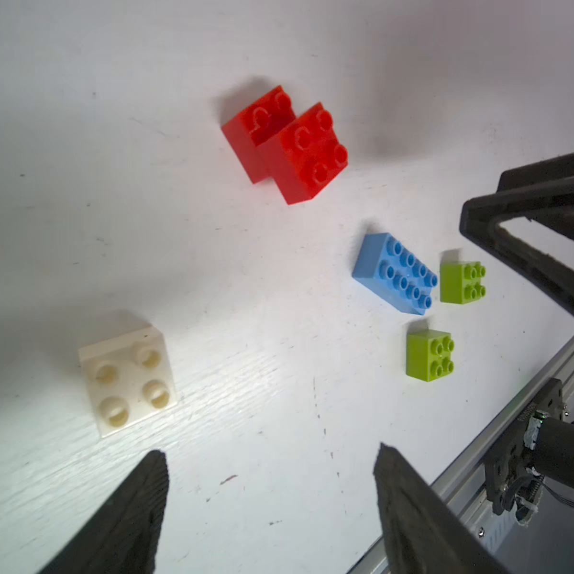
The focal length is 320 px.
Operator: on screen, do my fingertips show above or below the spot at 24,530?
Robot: Above.
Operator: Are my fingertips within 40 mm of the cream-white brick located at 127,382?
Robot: Nope.
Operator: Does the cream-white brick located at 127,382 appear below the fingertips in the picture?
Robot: Nope.
